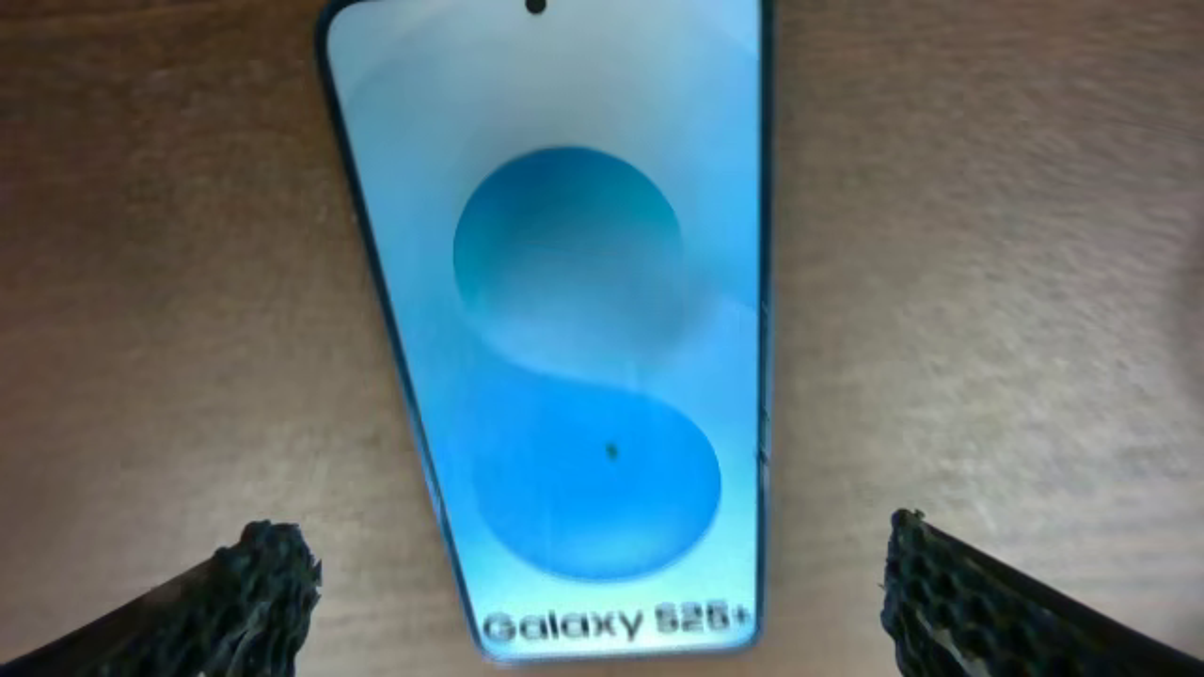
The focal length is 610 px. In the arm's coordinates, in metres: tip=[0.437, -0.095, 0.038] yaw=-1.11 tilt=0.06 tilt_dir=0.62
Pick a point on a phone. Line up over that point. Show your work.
Phone: pixel (554, 123)
Where the gripper would land: (600, 427)
Gap right in the image: about -0.007 m
Gap up in the image: about 0.062 m
Image right, in the arm's axes = (cos(yaw), sin(yaw)) = (cos(-1.11), sin(-1.11)) = (0.445, -0.896)
Image up, in the arm's axes = (-sin(yaw), cos(yaw)) = (0.896, 0.445)
Move = gap right * image right + gap up * image up = -0.007 * (0.445, -0.896) + 0.062 * (0.896, 0.445) = (0.052, 0.034) m
New position = tip + move = (0.437, -0.095) + (0.052, 0.034) = (0.489, -0.061) m
Distance to move = sqrt(0.052^2 + 0.034^2) = 0.062 m
Lined up before moving (within 0.02 m)? 0.062 >= 0.02, so no
